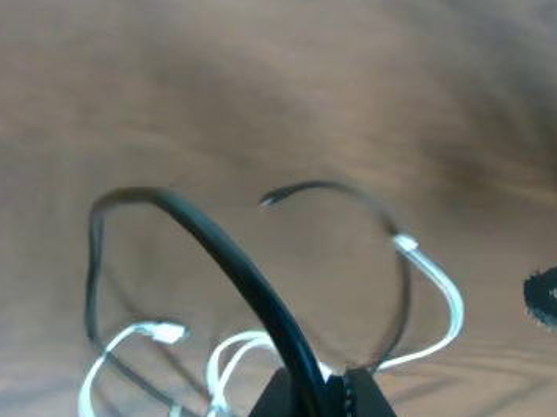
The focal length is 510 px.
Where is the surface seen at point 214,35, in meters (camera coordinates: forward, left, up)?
(0.483, 0.058, 0.161)

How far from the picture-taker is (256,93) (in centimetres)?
47.6

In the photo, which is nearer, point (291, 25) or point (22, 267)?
point (22, 267)

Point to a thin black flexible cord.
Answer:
[229,256]

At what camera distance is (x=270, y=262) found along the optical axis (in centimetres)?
43.1

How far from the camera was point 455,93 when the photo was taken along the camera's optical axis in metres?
0.538

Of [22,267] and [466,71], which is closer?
[22,267]

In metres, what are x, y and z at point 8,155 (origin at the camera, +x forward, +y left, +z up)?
(0.406, 0.204, 0.040)

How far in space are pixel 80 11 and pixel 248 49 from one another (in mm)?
147

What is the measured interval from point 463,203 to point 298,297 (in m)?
0.199

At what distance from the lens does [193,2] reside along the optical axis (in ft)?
1.605

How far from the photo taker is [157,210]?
1.385 ft

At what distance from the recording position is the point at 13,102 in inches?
16.50

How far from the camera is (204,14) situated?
0.488m

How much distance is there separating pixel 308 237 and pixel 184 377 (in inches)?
5.98

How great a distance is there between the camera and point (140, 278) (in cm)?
40.2

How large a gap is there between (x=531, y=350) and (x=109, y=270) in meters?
0.389

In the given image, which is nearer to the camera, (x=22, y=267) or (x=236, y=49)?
(x=22, y=267)
